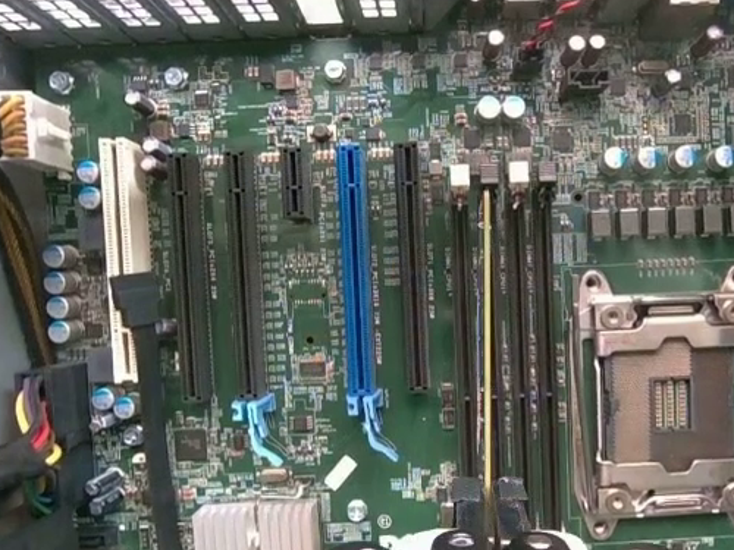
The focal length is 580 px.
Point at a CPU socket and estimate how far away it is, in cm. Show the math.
Pixel: (677, 426)
Opposite edges: (664, 296), (676, 514)
Span in the image = sqrt((676 - 664)**2 + (514 - 296)**2) = 218 px
True span ~ 8.3 cm
Depth = focal length * true span / span in the image = 580 * 8.3 / 218 = 22.1 cm
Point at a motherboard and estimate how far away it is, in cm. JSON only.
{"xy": [354, 213], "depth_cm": 20.9}
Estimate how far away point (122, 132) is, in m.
0.212
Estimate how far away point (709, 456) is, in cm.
21.9
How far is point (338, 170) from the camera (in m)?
0.207
